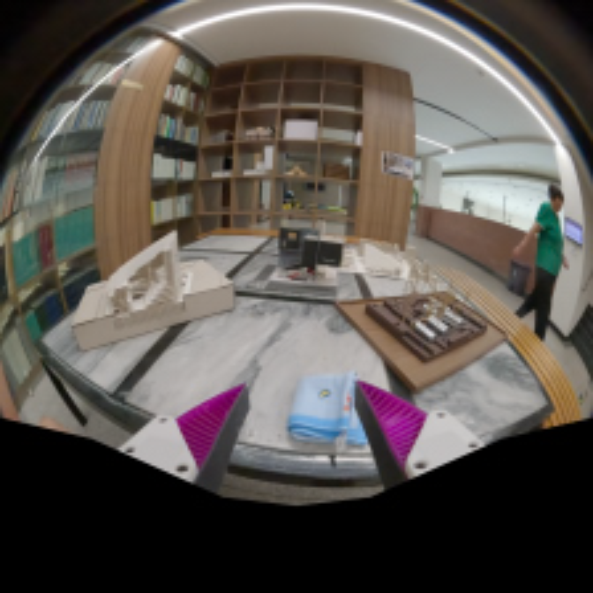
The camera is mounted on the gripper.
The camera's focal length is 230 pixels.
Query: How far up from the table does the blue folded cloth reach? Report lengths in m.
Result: 0.055 m
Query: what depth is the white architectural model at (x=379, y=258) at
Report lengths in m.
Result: 1.268 m
